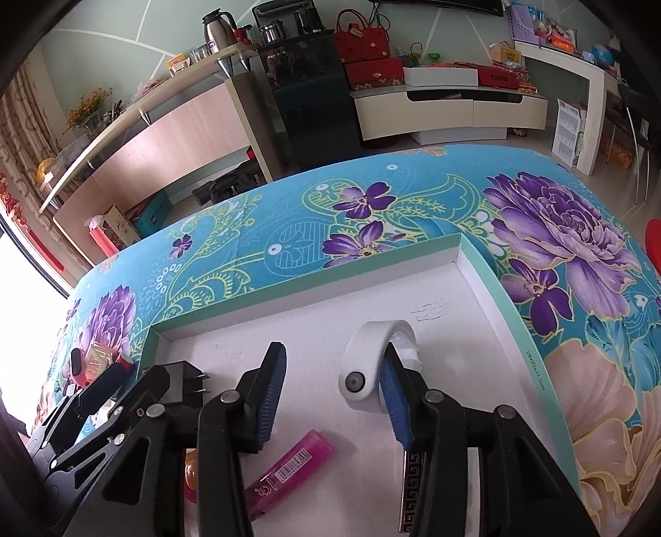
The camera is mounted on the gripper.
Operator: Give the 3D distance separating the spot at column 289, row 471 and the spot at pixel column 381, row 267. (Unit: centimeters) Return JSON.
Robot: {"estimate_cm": 15}
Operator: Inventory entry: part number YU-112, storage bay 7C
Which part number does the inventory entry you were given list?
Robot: The part number listed is YU-112.
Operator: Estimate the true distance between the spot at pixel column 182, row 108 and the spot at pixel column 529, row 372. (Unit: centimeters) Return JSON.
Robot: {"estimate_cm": 154}
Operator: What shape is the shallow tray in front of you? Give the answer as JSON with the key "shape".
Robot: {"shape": "rectangular"}
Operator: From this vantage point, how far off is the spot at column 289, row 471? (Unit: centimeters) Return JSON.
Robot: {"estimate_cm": 12}
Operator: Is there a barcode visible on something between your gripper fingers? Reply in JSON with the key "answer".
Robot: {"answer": "yes"}
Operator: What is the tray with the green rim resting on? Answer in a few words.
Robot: A blue flowered tablecloth
